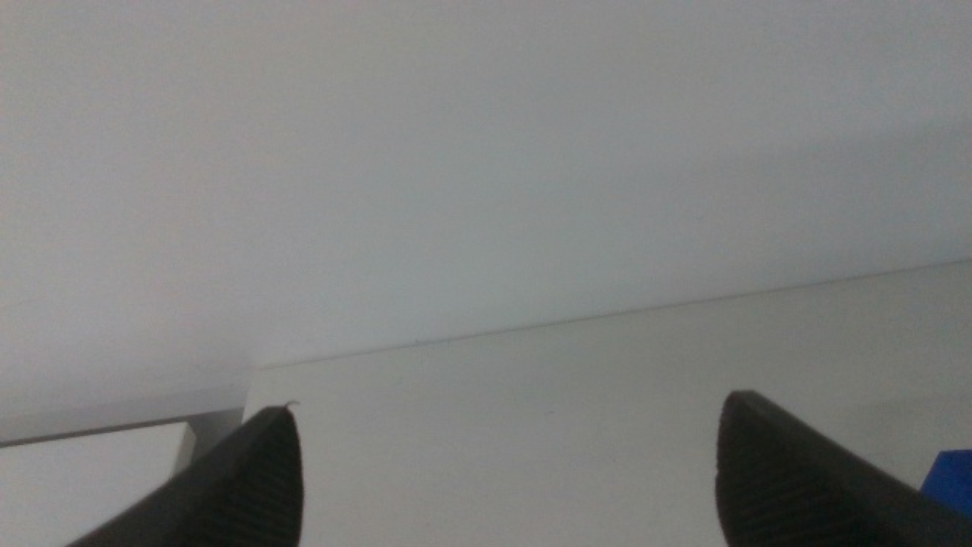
> The gripper tips — how far from the blue cube at column 956, row 471?
14.8 inches
